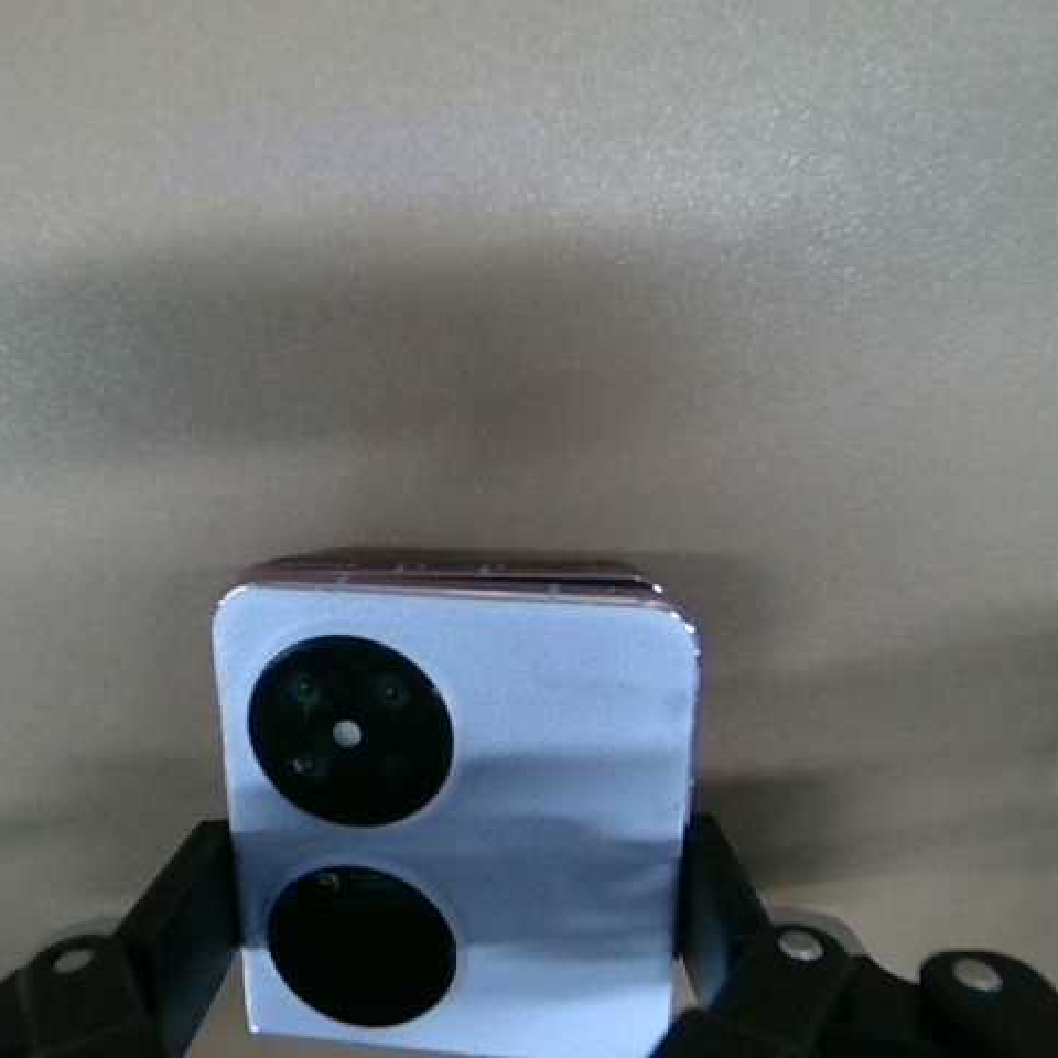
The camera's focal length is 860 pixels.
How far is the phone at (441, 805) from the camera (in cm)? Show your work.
True size ≈ 7.2 cm
Edges: (230, 798), (686, 814)
Size in the image = √((686 - 230)² + (814 - 798)²) = 456 px
Distance = focal length · true size / size in the image = 860 · 7.2 / 456 = 13.6 cm
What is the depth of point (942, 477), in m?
0.133
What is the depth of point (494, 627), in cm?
12.5
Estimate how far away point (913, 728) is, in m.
0.146
